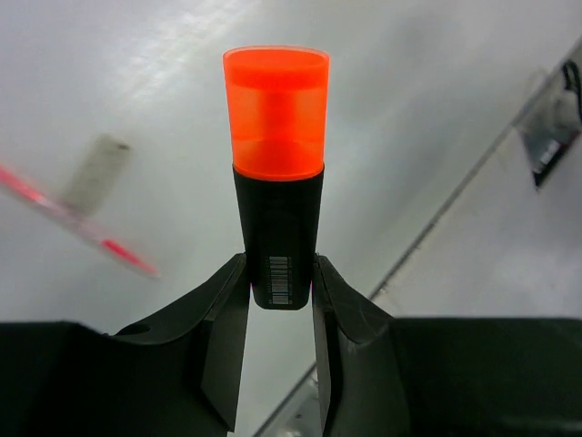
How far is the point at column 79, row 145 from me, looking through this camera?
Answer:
Roughly 9.5 inches.
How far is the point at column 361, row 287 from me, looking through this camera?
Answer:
Roughly 15.7 inches.
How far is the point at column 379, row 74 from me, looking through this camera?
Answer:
Roughly 13.8 inches.
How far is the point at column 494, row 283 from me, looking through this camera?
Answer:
Roughly 20.4 inches.
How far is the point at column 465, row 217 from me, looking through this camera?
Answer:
Roughly 17.9 inches.
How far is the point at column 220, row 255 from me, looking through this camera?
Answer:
Roughly 12.2 inches.
